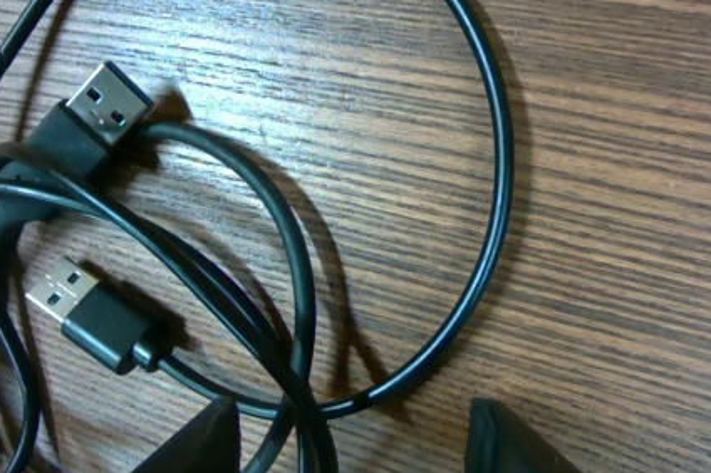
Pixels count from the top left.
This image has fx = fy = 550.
1. Determine whether the gripper is lined up with the connector at (x=108, y=326) to a tolerance of 2.5 cm.
no
2. What's the along-axis gap between the gripper tips and the connector at (x=108, y=326)?
2.2 cm
